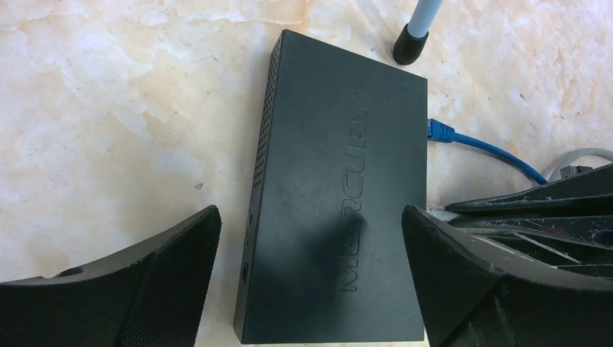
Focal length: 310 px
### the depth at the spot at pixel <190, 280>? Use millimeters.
111 mm

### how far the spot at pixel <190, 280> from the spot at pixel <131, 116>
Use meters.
0.094 m

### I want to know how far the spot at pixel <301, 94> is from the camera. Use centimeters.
16.7 cm

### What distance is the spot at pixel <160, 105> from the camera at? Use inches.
6.4 in

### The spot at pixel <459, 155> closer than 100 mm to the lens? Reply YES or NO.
NO

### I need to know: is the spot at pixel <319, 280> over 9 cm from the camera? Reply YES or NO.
YES

